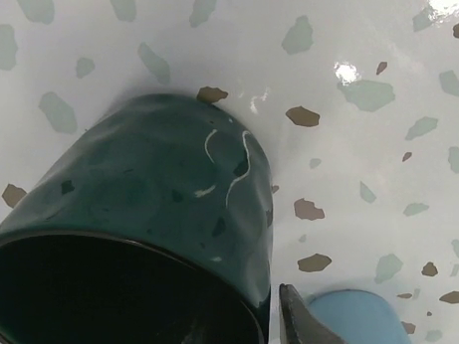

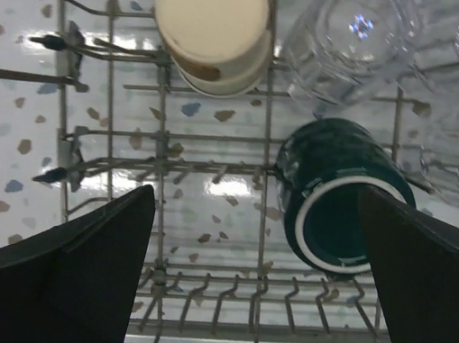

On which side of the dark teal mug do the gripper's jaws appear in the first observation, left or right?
Right.
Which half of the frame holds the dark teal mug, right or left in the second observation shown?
Right.
